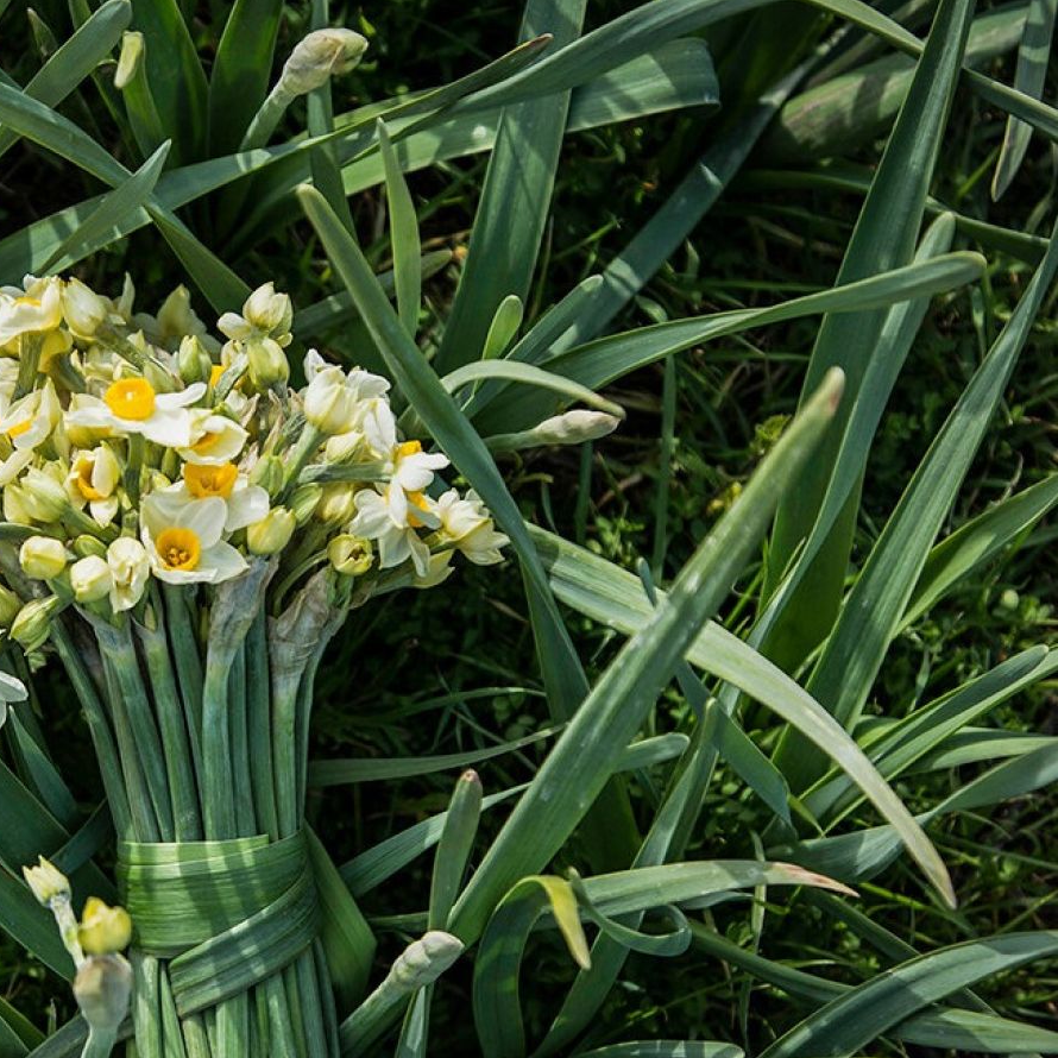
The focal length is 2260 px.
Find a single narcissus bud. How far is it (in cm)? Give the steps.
Location: (321, 58)
Edges: (278, 84), (361, 36)
Apparent size = √((361 − 278)² + (84 − 36)²) = 96 px
Actual size ≈ 2.8 cm
Distance from the camera = focal length × actual size ÷ apparent size = 2260 × 2.8 ÷ 96 = 65.9 cm
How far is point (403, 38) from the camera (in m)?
0.80
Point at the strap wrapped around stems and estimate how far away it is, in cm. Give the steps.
Location: (220, 911)
Edges: (130, 911), (317, 911)
Apparent size = 317 − 130 = 187 px
Actual size ≈ 5.7 cm
Distance from the camera = focal length × actual size ÷ apparent size = 2260 × 5.7 ÷ 187 = 68.9 cm
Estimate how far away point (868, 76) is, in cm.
79.1
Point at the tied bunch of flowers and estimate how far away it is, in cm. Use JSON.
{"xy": [132, 482], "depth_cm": 65.2}
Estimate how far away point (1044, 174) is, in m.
0.84
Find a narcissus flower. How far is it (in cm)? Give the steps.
Location: (142, 411)
Edges: (71, 410), (188, 414)
Apparent size = √((188 − 71)² + (414 − 410)²) = 117 px
Actual size ≈ 3.3 cm
Distance from the camera = focal length × actual size ÷ apparent size = 2260 × 3.3 ÷ 117 = 63.7 cm
